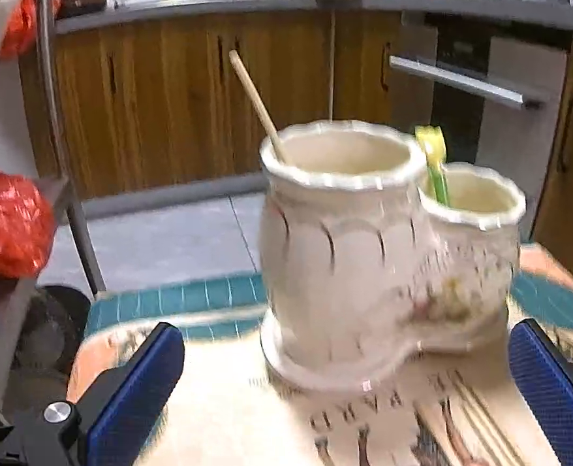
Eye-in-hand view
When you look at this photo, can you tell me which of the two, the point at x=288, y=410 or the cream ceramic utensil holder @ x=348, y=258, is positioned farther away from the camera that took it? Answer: the point at x=288, y=410
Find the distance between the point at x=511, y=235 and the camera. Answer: 21.5 centimetres
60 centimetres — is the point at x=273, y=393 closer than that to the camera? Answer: yes
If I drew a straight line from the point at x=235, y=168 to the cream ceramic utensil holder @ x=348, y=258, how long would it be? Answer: 145.8 centimetres
